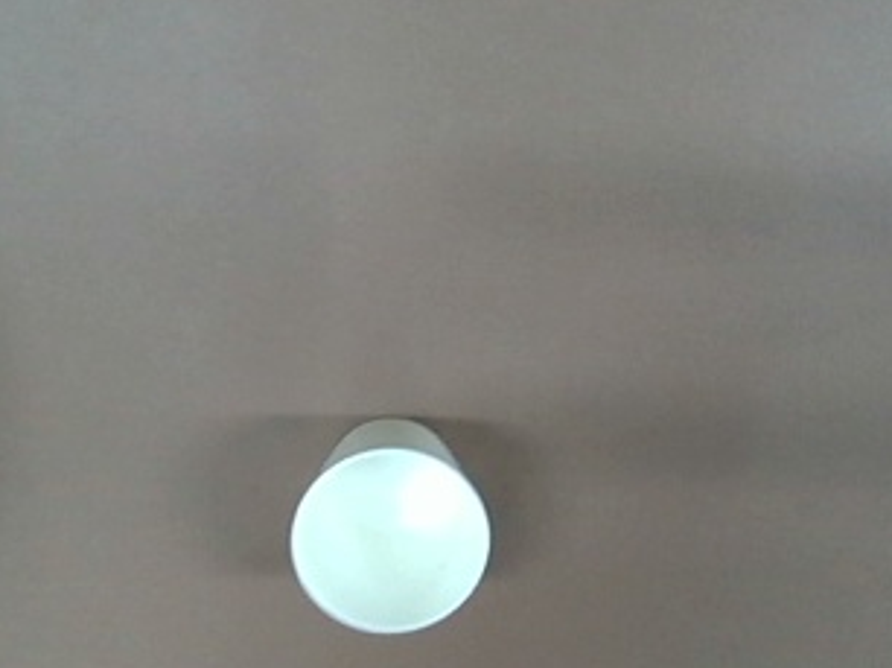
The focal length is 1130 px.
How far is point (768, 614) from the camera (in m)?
0.557
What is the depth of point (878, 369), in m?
0.527
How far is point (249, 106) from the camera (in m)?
0.475
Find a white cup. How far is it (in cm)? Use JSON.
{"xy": [392, 532], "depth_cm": 44.6}
